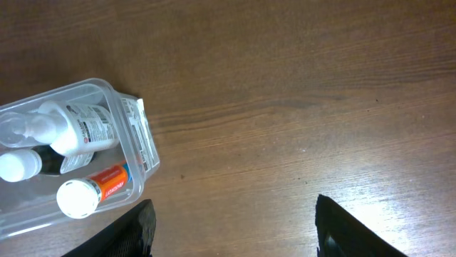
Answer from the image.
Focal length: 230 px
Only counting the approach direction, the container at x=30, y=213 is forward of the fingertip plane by 7.5 inches.
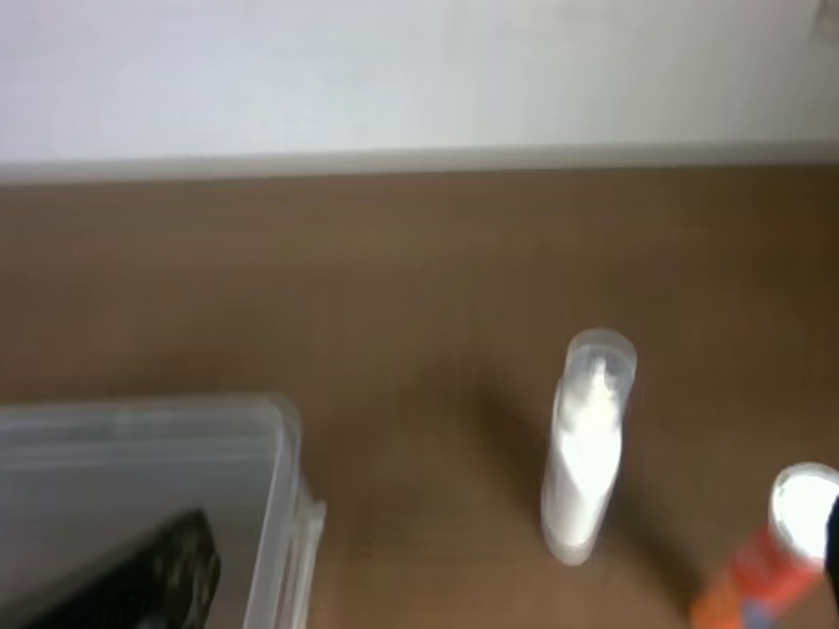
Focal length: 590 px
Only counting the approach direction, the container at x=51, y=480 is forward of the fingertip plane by 8.5 inches.
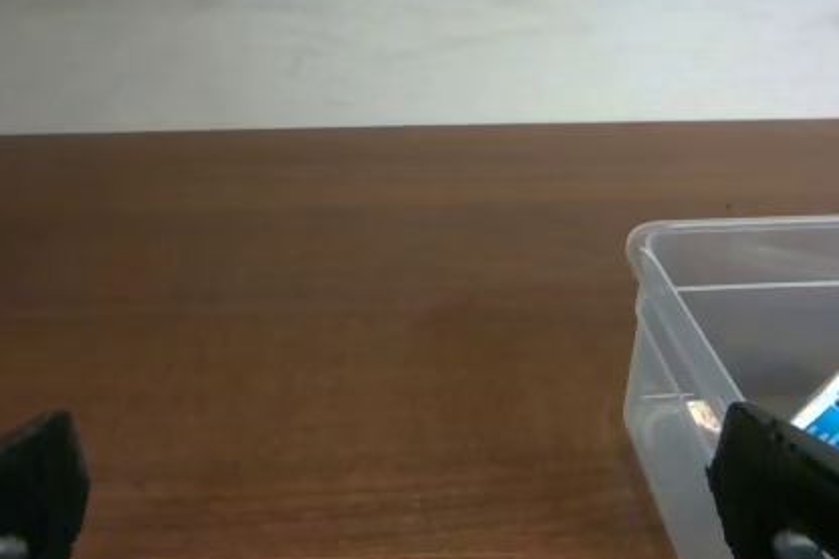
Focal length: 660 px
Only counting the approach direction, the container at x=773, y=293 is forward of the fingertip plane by 6.9 inches.
